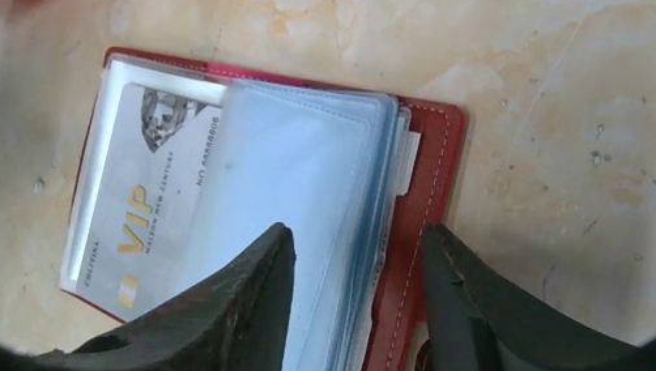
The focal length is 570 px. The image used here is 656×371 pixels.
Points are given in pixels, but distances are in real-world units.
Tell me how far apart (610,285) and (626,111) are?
0.04 metres

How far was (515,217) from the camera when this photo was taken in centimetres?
15.2

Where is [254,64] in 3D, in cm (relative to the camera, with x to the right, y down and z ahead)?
(-2.6, -4.4, 20.5)

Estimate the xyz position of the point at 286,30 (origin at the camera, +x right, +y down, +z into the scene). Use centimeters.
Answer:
(-1.4, -5.5, 19.8)

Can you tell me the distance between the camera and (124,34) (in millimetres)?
244

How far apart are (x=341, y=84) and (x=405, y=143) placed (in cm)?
3.5

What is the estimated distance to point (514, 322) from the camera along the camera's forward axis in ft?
0.27

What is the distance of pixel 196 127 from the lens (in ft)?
0.68

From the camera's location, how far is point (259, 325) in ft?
0.32

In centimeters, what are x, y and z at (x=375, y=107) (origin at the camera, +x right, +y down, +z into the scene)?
(1.4, -2.3, 16.7)

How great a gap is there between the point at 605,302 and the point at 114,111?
0.608 feet

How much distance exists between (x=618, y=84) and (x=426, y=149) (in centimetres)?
5.4

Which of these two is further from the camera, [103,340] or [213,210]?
[213,210]

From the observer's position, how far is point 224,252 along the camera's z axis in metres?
0.19

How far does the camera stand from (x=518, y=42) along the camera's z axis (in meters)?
0.15

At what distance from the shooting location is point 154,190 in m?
0.21

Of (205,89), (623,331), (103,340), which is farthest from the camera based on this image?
(205,89)

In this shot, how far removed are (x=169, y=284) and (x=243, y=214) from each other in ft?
0.14

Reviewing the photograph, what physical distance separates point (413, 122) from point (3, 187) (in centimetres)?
21.5

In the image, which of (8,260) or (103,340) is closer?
(103,340)

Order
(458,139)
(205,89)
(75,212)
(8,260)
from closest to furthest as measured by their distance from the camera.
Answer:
(458,139), (205,89), (75,212), (8,260)

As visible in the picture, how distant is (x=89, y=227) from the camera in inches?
9.13

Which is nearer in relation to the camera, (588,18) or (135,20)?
(588,18)
